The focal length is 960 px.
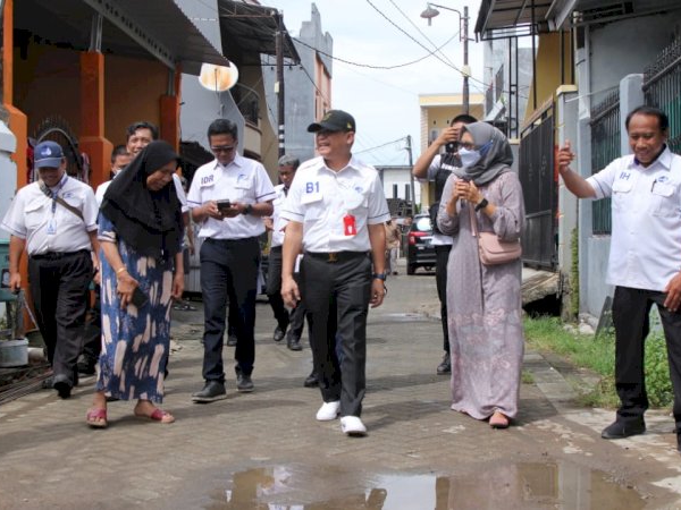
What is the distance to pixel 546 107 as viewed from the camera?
13238mm

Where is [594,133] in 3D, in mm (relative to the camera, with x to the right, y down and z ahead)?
(2973, -1430, 11270)

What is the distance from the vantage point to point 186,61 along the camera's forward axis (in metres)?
17.2

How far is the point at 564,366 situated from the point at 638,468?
11.8ft

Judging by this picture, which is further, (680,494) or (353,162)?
(353,162)

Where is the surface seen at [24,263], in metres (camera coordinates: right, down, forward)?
(-3.28, 0.09, 9.90)

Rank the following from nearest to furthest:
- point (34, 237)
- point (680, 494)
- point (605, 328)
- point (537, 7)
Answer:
point (680, 494)
point (34, 237)
point (605, 328)
point (537, 7)

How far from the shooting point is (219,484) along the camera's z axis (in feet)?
15.0

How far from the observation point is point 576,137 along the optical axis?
1174 centimetres

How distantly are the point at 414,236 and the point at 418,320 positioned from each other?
45.3 ft

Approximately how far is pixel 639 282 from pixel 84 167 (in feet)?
30.0

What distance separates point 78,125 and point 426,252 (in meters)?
13.4

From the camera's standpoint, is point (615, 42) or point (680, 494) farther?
point (615, 42)

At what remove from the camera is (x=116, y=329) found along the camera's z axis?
577 centimetres

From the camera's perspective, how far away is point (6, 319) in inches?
366

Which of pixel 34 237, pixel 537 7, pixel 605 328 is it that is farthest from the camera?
pixel 537 7

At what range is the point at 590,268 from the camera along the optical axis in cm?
1100

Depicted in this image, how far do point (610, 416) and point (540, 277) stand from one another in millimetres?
6724

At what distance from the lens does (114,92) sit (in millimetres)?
16377

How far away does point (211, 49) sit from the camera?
16.2m

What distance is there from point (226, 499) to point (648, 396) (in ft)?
10.7

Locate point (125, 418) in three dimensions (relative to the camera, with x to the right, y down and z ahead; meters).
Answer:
(-1.40, 1.07, 6.21)

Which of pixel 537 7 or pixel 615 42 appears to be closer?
pixel 615 42
